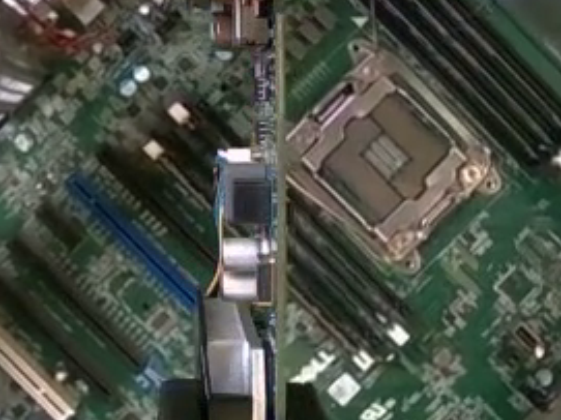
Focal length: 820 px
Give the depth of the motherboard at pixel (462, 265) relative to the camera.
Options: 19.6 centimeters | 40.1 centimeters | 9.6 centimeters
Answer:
40.1 centimeters
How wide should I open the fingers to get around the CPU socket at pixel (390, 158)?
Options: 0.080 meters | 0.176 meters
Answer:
0.080 meters
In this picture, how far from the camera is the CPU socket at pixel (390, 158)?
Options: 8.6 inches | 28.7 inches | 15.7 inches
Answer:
15.7 inches
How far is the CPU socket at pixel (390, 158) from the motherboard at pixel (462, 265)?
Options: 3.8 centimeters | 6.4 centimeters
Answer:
6.4 centimeters
